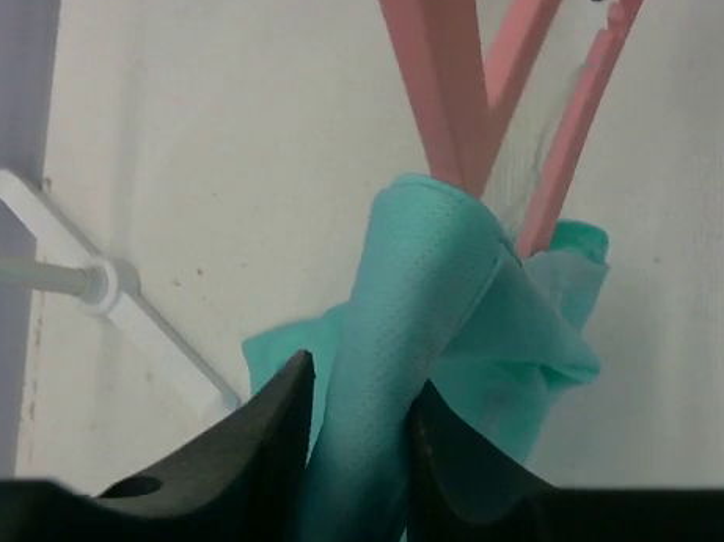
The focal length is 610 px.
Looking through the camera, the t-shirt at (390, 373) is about 11 cm away.
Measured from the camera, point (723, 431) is 38 cm away.
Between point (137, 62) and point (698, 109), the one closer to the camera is point (698, 109).
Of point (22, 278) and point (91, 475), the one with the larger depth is point (91, 475).
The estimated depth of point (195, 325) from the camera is 56 cm.
